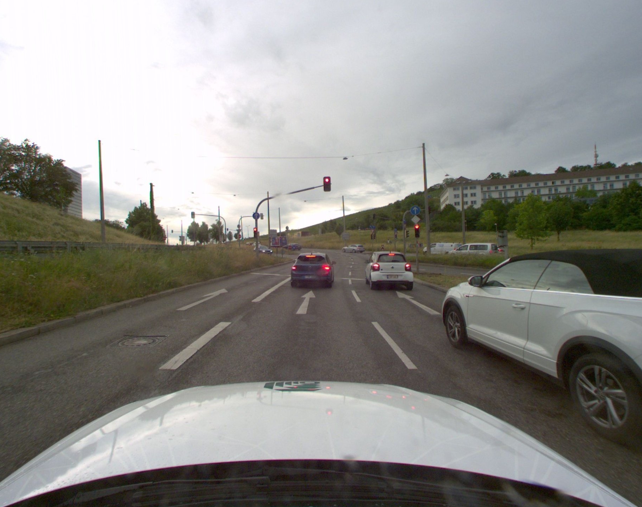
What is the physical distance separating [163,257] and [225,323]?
8.20 meters

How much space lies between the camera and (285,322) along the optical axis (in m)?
7.39

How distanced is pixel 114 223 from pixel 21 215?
45.9m

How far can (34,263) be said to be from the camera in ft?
28.2

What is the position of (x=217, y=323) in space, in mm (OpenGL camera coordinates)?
(-2233, -1475, -7101)

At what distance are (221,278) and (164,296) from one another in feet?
20.0

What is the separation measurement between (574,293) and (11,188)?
56776 millimetres

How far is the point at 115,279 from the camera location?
31.0 feet

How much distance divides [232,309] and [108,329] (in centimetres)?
299

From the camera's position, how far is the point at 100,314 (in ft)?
25.9

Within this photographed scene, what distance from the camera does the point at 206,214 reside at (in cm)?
5037

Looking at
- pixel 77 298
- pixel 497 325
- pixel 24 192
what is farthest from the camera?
pixel 24 192

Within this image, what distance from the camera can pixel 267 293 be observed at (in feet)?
39.9

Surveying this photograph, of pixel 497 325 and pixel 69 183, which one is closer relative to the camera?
pixel 497 325

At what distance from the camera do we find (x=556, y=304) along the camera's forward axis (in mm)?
3556

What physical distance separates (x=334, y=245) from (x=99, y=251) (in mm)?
70689

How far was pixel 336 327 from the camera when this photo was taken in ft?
22.8

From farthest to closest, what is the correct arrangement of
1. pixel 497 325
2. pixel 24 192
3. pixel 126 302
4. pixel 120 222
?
pixel 120 222 > pixel 24 192 > pixel 126 302 > pixel 497 325

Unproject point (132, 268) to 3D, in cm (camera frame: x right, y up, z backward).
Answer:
(-639, -49, -1095)

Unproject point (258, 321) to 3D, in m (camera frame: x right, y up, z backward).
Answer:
(-1.43, -1.48, -7.50)

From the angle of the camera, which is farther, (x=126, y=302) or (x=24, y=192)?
(x=24, y=192)

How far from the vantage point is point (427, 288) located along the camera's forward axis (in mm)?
13973
